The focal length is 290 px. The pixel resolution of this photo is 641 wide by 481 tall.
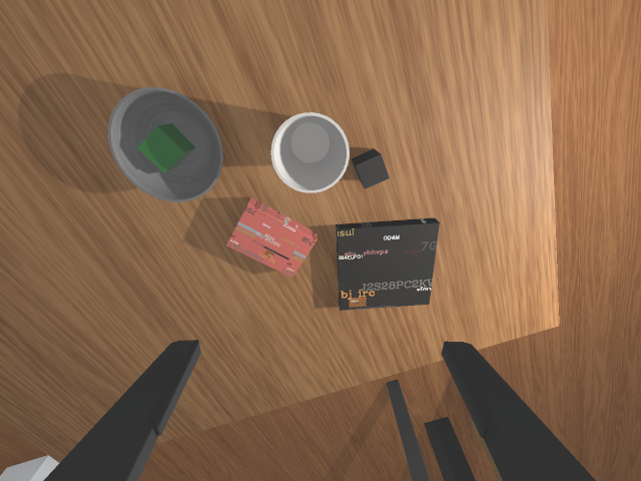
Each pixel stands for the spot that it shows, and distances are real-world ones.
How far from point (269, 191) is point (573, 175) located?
1255mm

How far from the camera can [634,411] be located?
175.7 cm

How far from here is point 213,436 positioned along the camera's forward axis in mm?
1729

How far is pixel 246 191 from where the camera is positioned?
1.384ft

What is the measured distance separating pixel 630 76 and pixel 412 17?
1154 mm

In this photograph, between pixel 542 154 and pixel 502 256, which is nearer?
pixel 542 154

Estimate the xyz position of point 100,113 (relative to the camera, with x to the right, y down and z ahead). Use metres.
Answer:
(-0.279, -0.161, 0.372)

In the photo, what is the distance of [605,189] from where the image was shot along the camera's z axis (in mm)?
1141

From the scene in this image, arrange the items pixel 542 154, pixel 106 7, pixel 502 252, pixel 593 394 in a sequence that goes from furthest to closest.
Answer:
pixel 593 394
pixel 502 252
pixel 542 154
pixel 106 7

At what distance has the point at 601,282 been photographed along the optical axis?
4.374ft

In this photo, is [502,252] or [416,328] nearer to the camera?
[502,252]

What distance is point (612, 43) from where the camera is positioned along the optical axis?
92.9 centimetres

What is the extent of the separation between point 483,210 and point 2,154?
2.221 ft

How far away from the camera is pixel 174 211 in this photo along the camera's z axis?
1.416 ft

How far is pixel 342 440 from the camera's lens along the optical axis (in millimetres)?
1787

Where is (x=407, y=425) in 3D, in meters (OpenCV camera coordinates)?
(0.399, 0.851, 1.349)

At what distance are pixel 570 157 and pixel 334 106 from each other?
1.16m
